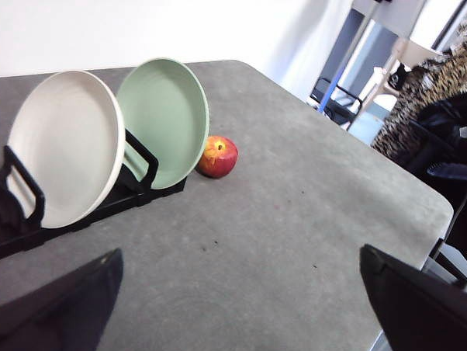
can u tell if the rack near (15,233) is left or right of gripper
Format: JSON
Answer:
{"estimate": "left"}
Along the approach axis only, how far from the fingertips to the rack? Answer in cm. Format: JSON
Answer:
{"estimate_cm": 26.4}
